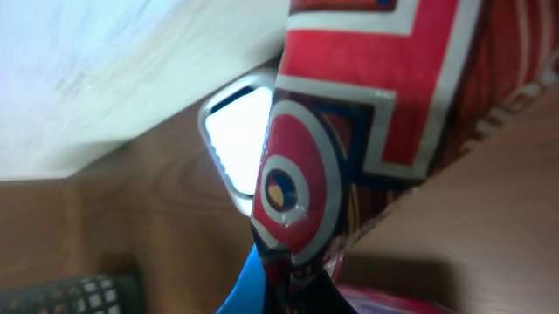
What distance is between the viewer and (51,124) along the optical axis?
395 millimetres

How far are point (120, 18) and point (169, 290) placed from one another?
1.298 feet

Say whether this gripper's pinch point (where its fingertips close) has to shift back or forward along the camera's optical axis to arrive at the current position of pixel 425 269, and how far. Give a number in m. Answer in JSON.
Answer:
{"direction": "forward", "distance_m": 0.117}

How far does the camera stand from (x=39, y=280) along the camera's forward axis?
735mm

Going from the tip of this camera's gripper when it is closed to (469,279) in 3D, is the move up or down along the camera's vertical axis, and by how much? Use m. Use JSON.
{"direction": "down", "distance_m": 0.051}

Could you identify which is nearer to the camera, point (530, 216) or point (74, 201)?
point (530, 216)

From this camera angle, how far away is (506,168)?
18.1 cm

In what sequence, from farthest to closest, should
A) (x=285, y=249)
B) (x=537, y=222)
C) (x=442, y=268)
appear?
(x=442, y=268) > (x=537, y=222) > (x=285, y=249)

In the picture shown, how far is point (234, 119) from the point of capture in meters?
0.220

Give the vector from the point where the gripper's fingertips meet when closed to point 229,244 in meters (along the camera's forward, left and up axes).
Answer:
(0.258, 0.059, -0.076)

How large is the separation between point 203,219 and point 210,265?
0.203ft

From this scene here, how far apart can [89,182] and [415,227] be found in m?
0.723

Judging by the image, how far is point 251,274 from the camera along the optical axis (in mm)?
69

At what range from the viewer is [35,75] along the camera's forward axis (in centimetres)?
26.6

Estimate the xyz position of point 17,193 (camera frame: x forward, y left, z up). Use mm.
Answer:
(736, 679, -98)

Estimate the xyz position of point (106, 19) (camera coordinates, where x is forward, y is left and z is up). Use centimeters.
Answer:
(20.8, 12.6, 10.1)

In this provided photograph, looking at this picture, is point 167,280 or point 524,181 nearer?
point 524,181

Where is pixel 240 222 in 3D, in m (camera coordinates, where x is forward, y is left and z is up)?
(0.338, 0.043, -0.080)

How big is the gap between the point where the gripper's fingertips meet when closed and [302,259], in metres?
0.032

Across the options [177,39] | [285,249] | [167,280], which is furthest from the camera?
[167,280]

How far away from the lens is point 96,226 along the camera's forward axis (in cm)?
64.6

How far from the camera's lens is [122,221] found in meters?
0.556

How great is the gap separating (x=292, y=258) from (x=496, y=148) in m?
0.186

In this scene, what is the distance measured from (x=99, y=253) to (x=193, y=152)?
432 mm

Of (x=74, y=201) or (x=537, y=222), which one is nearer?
(x=537, y=222)

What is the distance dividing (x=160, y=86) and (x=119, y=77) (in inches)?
1.87

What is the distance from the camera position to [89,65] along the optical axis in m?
0.265
